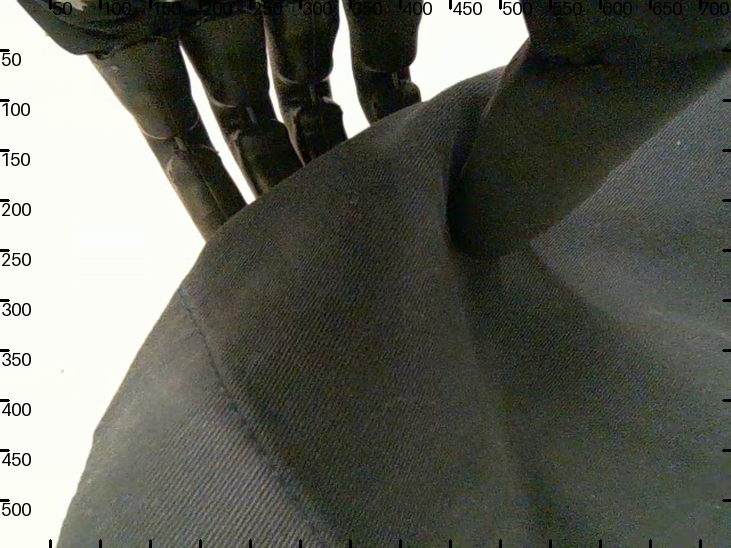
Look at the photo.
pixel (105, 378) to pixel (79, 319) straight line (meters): 0.088
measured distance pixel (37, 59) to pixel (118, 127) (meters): 0.113
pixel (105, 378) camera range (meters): 0.604
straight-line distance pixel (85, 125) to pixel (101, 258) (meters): 0.179
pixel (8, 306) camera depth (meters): 0.545
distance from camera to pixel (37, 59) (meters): 0.564
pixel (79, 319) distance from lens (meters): 0.587
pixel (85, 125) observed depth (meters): 0.593
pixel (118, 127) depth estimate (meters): 0.616
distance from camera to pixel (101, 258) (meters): 0.603
